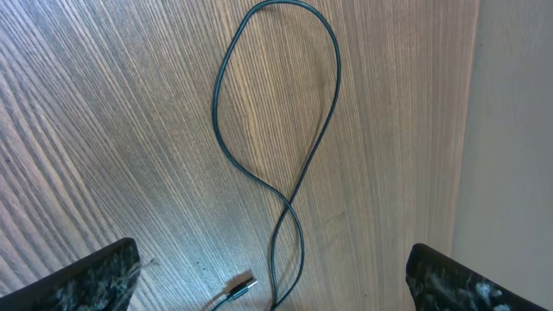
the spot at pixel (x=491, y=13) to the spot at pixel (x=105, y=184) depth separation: 18.4 centimeters.
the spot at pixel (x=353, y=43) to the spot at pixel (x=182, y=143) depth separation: 6.4 centimeters.
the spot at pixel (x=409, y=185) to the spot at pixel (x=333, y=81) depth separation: 14.0 centimeters.
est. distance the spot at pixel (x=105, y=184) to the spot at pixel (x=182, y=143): 5.9 centimeters.
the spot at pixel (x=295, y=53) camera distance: 24.7 centimeters.
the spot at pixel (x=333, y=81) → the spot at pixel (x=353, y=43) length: 4.3 centimeters.
